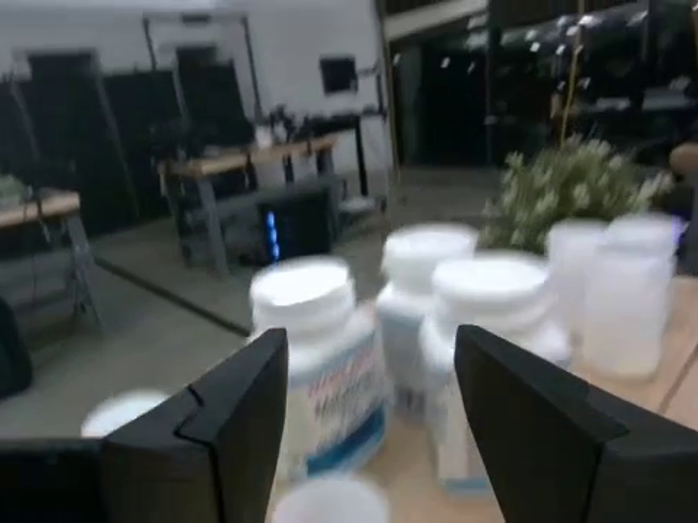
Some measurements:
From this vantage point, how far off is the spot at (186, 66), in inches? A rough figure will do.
169 inches
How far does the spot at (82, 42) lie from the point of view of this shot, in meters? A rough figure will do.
3.83 meters
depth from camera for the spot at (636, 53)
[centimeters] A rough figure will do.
351 centimeters
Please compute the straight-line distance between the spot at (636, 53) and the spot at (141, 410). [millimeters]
4286 millimeters
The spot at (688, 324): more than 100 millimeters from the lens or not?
yes
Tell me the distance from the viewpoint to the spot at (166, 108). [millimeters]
4288 millimeters
